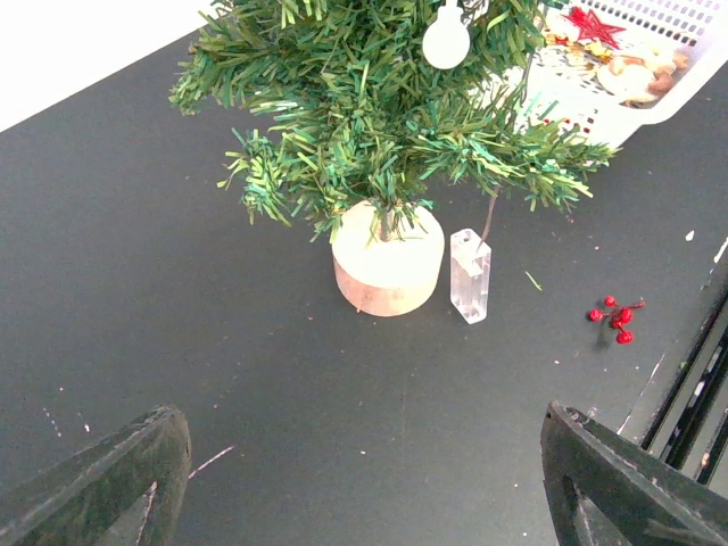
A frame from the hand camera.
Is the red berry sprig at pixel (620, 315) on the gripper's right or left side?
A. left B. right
B
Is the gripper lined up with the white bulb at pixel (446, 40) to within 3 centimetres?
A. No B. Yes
A
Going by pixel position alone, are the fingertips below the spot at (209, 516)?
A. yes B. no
B
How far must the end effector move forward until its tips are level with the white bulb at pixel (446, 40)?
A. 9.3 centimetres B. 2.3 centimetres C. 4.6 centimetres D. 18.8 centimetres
A
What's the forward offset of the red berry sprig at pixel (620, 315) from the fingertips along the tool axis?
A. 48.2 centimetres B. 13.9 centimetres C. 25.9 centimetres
C
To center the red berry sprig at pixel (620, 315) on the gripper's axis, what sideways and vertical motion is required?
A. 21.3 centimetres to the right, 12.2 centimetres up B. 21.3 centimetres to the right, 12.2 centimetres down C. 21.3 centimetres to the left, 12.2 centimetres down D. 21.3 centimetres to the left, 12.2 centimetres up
B
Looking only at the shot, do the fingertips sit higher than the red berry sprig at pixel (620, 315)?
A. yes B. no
B
